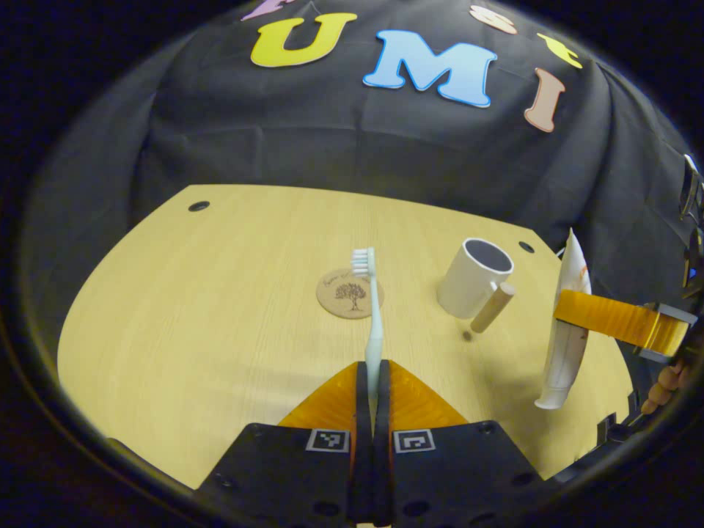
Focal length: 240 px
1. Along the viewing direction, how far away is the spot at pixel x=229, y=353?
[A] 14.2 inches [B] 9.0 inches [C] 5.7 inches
[B] 9.0 inches
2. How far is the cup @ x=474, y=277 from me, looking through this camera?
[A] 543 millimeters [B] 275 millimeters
[B] 275 millimeters
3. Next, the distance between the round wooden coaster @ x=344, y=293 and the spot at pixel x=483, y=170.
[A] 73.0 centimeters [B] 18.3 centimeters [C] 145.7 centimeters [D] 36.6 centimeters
[A] 73.0 centimeters
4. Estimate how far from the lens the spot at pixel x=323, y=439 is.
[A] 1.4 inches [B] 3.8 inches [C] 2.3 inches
[C] 2.3 inches
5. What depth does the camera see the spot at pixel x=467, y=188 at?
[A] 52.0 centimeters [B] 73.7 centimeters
[B] 73.7 centimeters
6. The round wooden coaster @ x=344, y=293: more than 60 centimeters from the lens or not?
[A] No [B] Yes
[A] No
